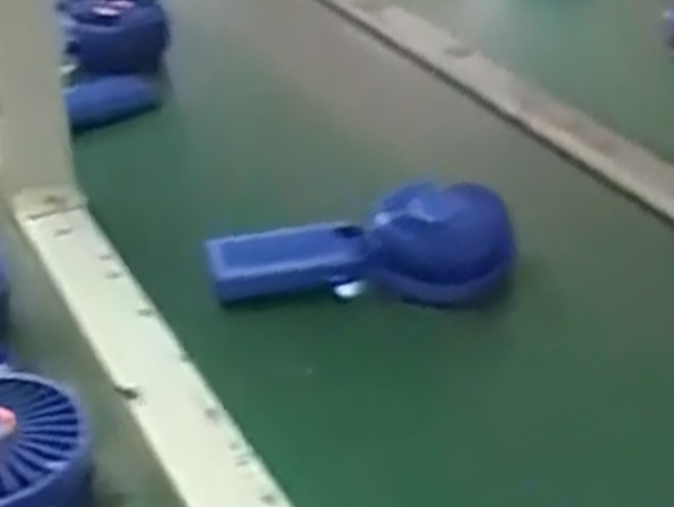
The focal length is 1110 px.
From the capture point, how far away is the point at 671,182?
77.3 centimetres

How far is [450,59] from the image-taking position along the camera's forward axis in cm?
100.1

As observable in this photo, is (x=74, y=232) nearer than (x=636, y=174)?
Yes

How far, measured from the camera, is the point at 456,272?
2.121ft

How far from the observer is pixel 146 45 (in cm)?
95.0

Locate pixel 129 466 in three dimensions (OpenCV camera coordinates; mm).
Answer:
(-96, 98, 514)

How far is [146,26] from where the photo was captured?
36.62 inches

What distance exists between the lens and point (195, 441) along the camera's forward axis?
0.532 meters

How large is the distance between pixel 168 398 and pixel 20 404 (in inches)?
3.51

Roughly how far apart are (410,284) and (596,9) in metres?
0.727

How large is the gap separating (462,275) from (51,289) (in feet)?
0.789

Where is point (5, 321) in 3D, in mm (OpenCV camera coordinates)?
(-170, 35, 574)

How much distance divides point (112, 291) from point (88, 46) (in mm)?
340

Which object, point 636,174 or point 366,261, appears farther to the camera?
point 636,174

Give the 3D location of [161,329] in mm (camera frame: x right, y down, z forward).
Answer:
(-94, 41, 598)

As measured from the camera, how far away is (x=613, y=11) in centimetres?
124.4

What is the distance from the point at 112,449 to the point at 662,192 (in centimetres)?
42.9

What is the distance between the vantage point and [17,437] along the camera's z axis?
467 millimetres

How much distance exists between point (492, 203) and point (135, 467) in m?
0.270

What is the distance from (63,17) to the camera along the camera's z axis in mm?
917
